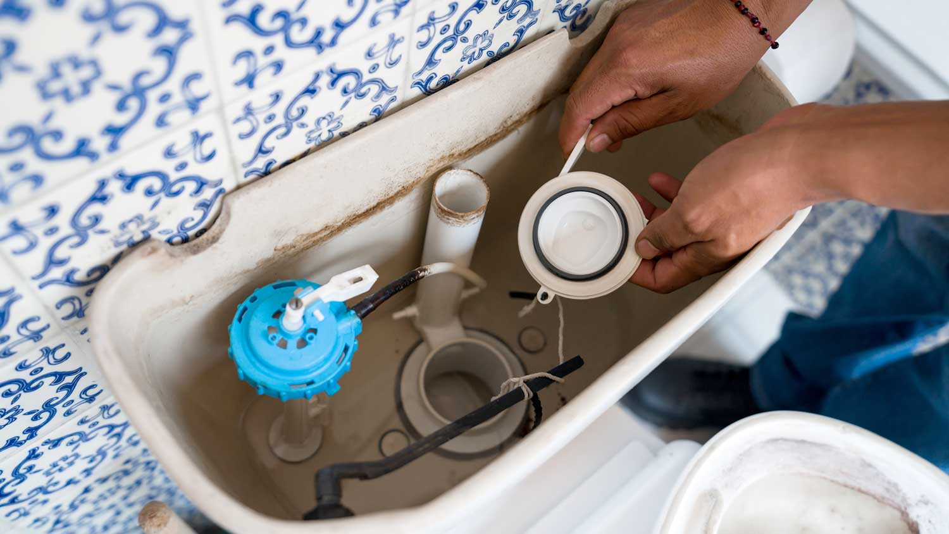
If I'm looking through this camera, how far away is the blue plastic valve cap? I need it in cm. 50 centimetres
What's the actual width across the rubber gasket at (607,266)? I need it in cm. 7 centimetres
Find the depth of the white string at (526,378). I need it in cm. 58 centimetres
Which of the black shoe or the rubber gasket at (607,266) is the shorter distance from the camera? the rubber gasket
I'm curious how wide the blue plastic valve cap is. I need it in cm. 8 centimetres
